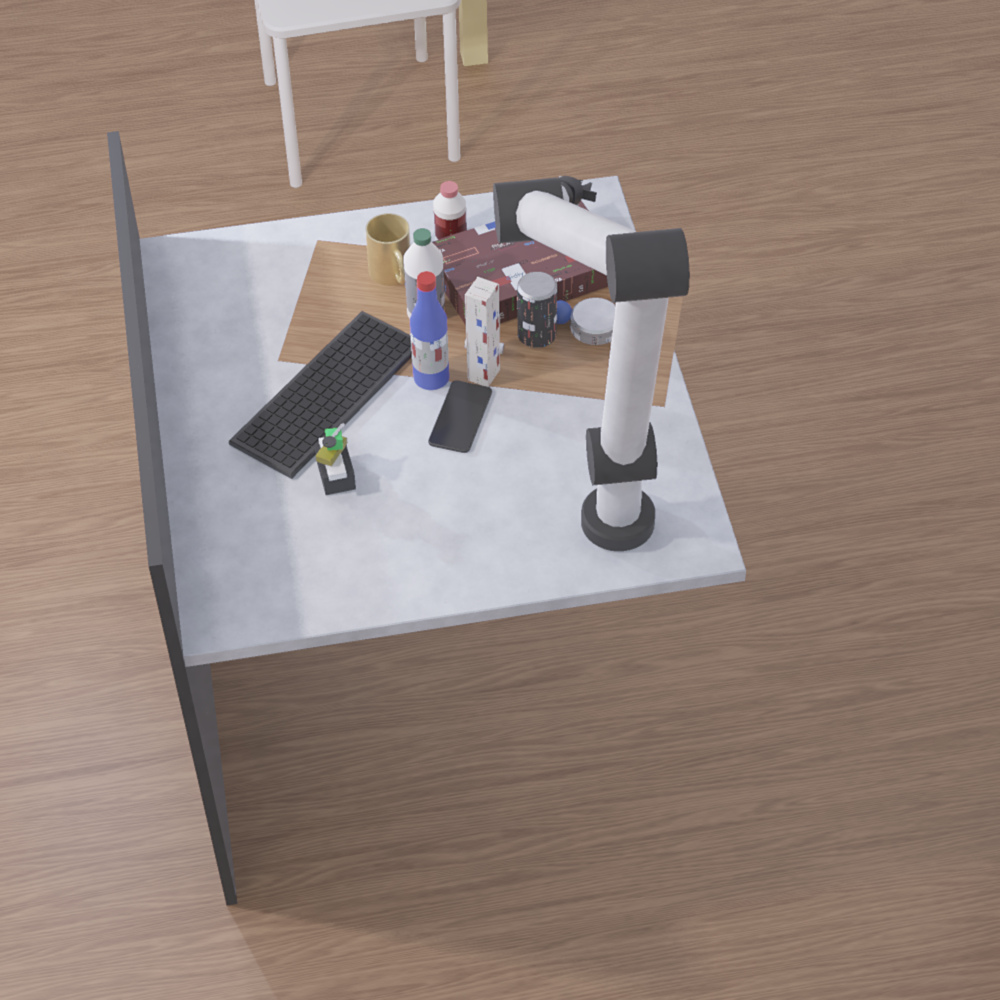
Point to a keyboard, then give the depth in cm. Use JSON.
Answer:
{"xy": [324, 394], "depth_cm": 344.3}

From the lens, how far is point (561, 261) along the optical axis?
358.2cm

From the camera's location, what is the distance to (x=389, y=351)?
137.93 inches

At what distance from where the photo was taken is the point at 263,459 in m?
3.360

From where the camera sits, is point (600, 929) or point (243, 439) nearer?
point (243, 439)

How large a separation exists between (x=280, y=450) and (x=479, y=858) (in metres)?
0.879

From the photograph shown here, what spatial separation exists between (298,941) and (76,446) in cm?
126.9

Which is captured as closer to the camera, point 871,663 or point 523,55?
point 871,663

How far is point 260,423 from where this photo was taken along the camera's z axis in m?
3.404

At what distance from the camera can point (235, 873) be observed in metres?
3.739

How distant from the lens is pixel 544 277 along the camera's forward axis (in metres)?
3.462

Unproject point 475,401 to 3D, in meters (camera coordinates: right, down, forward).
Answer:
(-0.040, -0.162, 3.442)

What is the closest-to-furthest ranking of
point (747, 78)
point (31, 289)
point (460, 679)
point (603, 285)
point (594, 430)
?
point (594, 430)
point (603, 285)
point (460, 679)
point (31, 289)
point (747, 78)

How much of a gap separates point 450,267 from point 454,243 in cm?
5.9

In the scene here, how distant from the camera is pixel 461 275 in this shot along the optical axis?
3.563 meters

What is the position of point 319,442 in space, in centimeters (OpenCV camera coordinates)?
(-29.2, -9.3, 338.0)

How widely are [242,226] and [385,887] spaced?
1.204 m

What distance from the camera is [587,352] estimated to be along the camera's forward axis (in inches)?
138.60
